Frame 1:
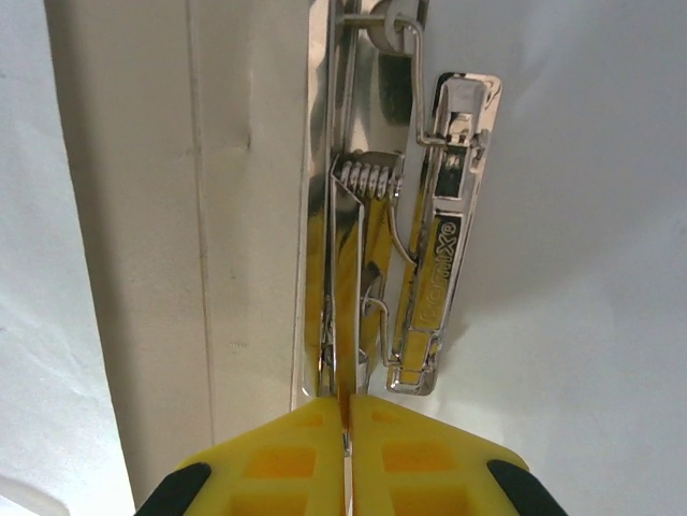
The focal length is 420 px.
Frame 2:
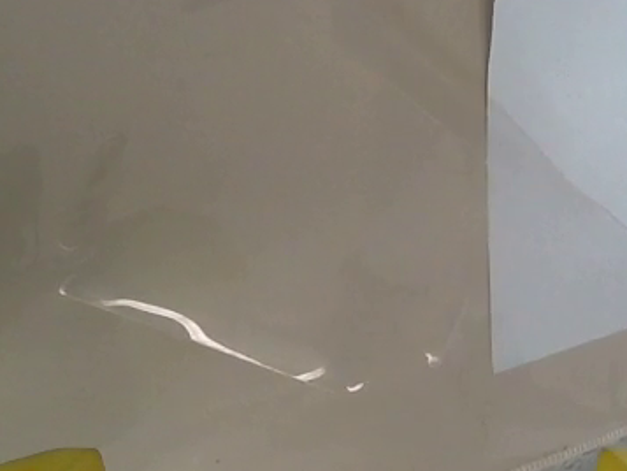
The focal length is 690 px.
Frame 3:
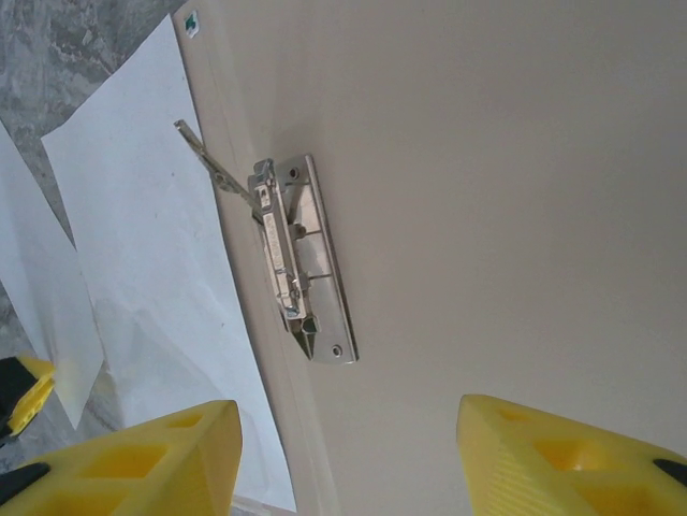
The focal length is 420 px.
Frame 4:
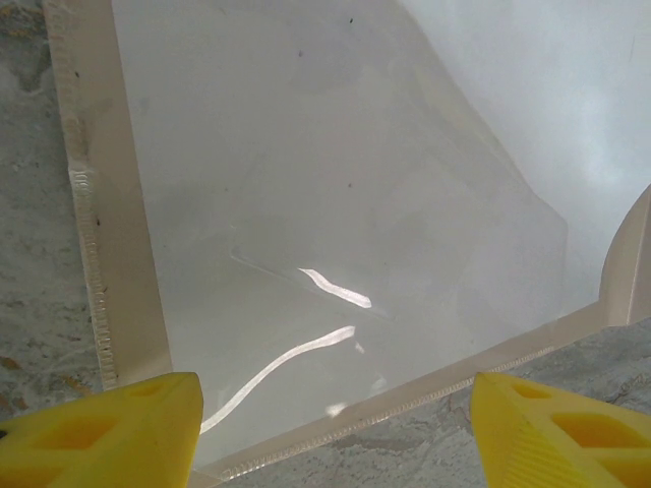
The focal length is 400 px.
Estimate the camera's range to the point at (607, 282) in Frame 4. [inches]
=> Its depth is about 8 in.
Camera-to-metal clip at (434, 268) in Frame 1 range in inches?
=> It's roughly 3 in from the lens.
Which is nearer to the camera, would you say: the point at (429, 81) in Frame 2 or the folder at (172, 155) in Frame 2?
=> The closer one is the folder at (172, 155) in Frame 2.
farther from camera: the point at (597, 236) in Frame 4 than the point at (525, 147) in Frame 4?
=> Yes
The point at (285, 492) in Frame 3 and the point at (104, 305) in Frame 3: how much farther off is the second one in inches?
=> Around 4 in deeper.
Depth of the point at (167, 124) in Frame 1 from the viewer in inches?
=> Looks like 3 in.
